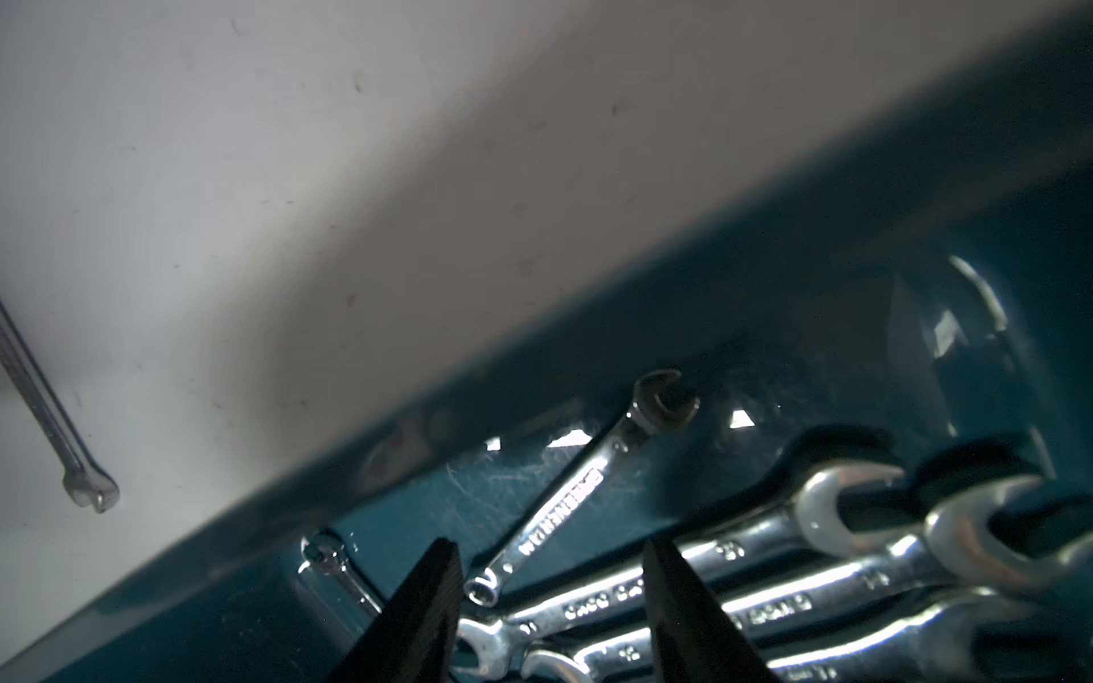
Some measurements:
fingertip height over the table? I'd estimate 2.1cm.
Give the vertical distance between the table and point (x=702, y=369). It's 0.0cm up.
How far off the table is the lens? The camera is at 8.9cm.
